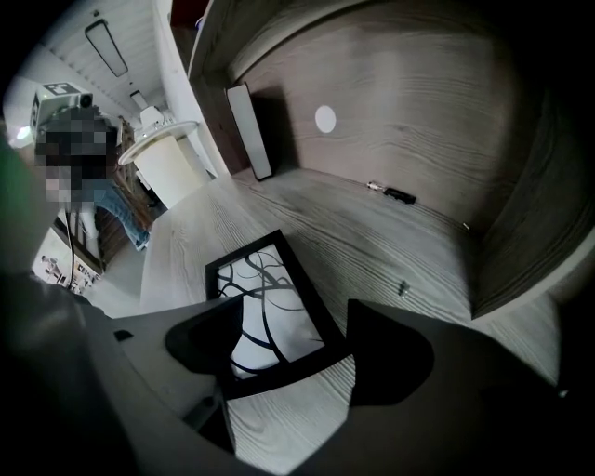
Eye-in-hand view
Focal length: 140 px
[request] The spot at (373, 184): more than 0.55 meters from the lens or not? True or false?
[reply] false
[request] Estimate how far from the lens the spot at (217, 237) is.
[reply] about 0.230 meters
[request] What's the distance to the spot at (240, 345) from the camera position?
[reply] about 0.108 meters
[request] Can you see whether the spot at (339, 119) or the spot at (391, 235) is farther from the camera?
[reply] the spot at (339, 119)
